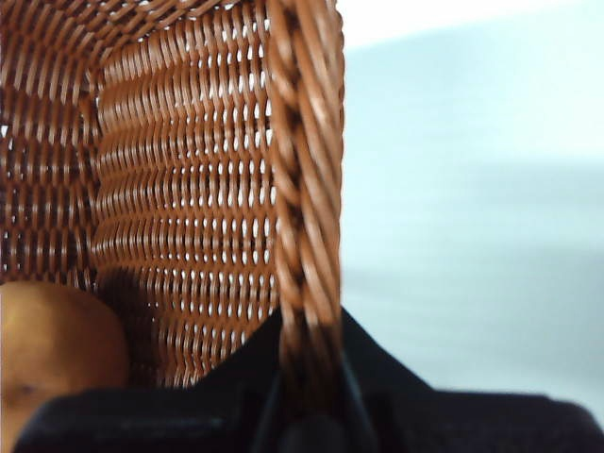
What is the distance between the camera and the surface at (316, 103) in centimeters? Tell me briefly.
Looking through the camera, the surface at (316, 103) is about 9.0 centimetres away.

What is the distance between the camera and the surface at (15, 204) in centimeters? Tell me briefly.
Looking through the camera, the surface at (15, 204) is about 22.0 centimetres away.

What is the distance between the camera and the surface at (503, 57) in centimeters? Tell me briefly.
Looking through the camera, the surface at (503, 57) is about 29.1 centimetres away.

